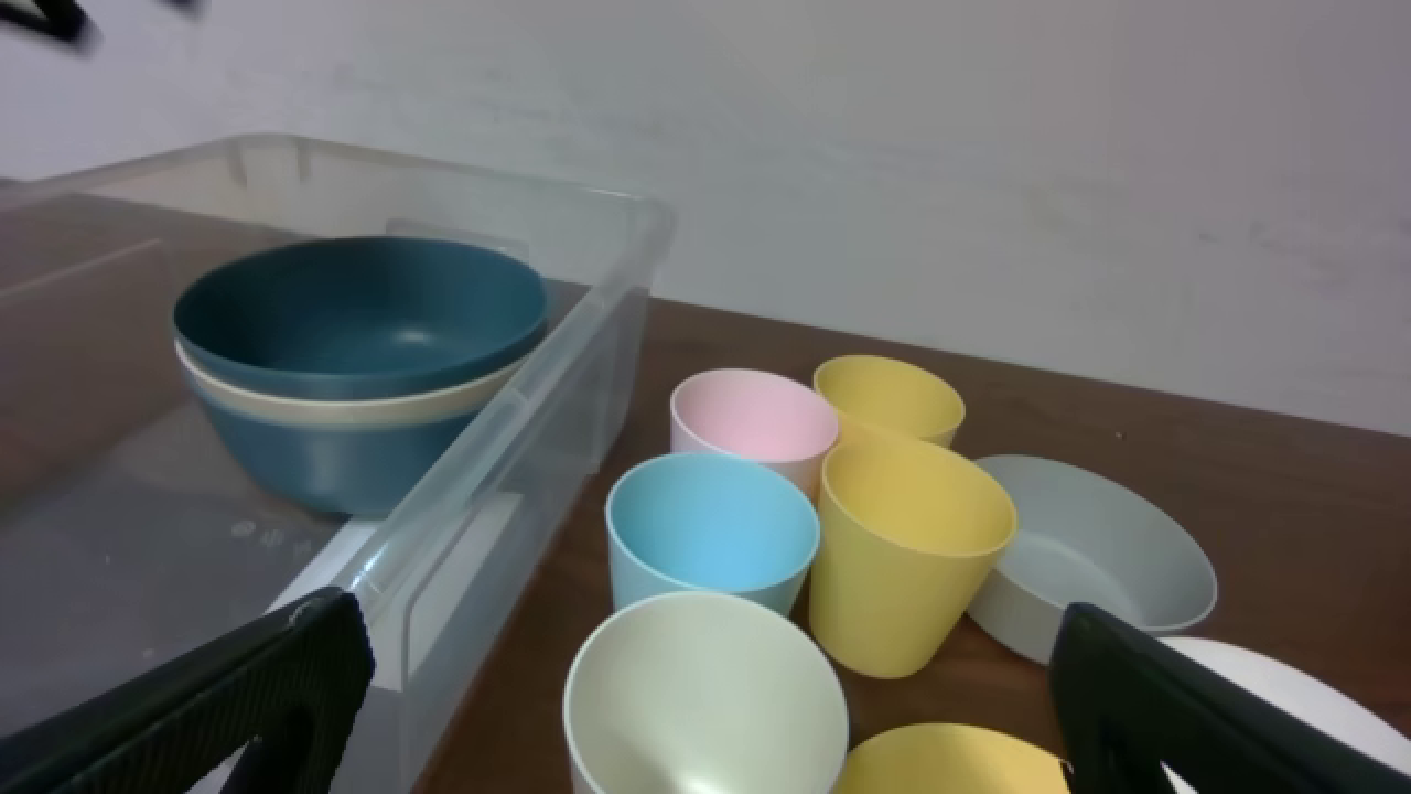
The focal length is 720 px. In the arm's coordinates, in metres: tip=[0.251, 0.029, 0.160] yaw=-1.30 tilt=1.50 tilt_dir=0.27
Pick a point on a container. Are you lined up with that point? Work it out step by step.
Container: at (159, 550)
Going straight down, the gripper lands: below the image
Offset right in the image ≈ -0.229 m
Offset up in the image ≈ 0.175 m
Image right, in the arm's axes = (cos(yaw), sin(yaw)) = (cos(-1.30), sin(-1.30)) = (0.267, -0.964)
Image up, in the arm's axes = (-sin(yaw), cos(yaw)) = (0.964, 0.267)
Move = offset right × image right + offset up × image up = -0.229 × (0.267, -0.964) + 0.175 × (0.964, 0.267) = (0.108, 0.267) m
New position = tip + move = (0.251, 0.029) + (0.108, 0.267) = (0.359, 0.296) m
Distance to move = √(0.108² + 0.267²) = 0.288 m
Lined up (within 0.02 m)? 0.288 ≥ 0.02, so no
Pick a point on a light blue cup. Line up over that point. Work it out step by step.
Light blue cup: at (713, 519)
Going straight down, the gripper lands: below the image
Offset right in the image ≈ 0.013 m
Offset up in the image ≈ 0.169 m
Image right, in the arm's axes = (cos(yaw), sin(yaw)) = (cos(-1.30), sin(-1.30)) = (0.267, -0.964)
Image up, in the arm's axes = (-sin(yaw), cos(yaw)) = (0.964, 0.267)
Move = offset right × image right + offset up × image up = 0.013 × (0.267, -0.964) + 0.169 × (0.964, 0.267) = (0.166, 0.033) m
New position = tip + move = (0.251, 0.029) + (0.166, 0.033) = (0.417, 0.062) m
Distance to move = √(0.166² + 0.033²) = 0.169 m
Already lined up (within 0.02 m)? 0.169 ≥ 0.02, so no
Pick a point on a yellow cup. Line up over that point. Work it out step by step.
Yellow cup: at (913, 506)
Going straight down, the gripper lands: below the image
Offset right in the image ≈ 0.105 m
Offset up in the image ≈ 0.194 m
Image right, in the arm's axes = (cos(yaw), sin(yaw)) = (cos(-1.30), sin(-1.30)) = (0.267, -0.964)
Image up, in the arm's axes = (-sin(yaw), cos(yaw)) = (0.964, 0.267)
Move = offset right × image right + offset up × image up = 0.105 × (0.267, -0.964) + 0.194 × (0.964, 0.267) = (0.215, -0.049) m
New position = tip + move = (0.251, 0.029) + (0.215, -0.049) = (0.466, -0.020) m
Distance to move = √(0.215² + (-0.049)²) = 0.221 m
Already lined up (within 0.02 m)? 0.221 ≥ 0.02, so no
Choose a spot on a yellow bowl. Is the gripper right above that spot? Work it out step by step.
Yellow bowl: at (922, 759)
Going straight down, the gripper lands: below the image
Offset right in the image ≈ 0.081 m
Offset up in the image ≈ 0.080 m
Image right, in the arm's axes = (cos(yaw), sin(yaw)) = (cos(-1.30), sin(-1.30)) = (0.267, -0.964)
Image up, in the arm's axes = (-sin(yaw), cos(yaw)) = (0.964, 0.267)
Move = offset right × image right + offset up × image up = 0.081 × (0.267, -0.964) + 0.080 × (0.964, 0.267) = (0.099, -0.057) m
New position = tip + move = (0.251, 0.029) + (0.099, -0.057) = (0.350, -0.028) m
Distance to move = √(0.099² + (-0.057)²) = 0.114 m
Lined up (within 0.02 m)? 0.114 ≥ 0.02, so no
